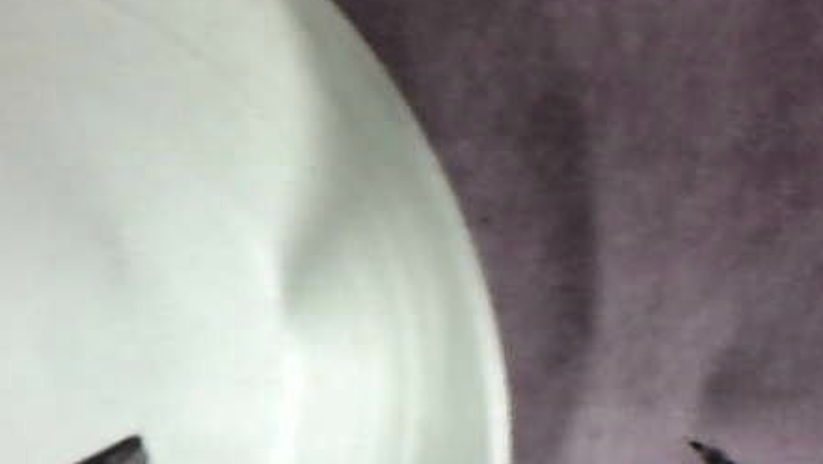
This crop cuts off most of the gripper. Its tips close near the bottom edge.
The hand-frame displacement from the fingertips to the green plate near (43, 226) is 7.7 cm to the left, 2.4 cm up and 4.8 cm forward.
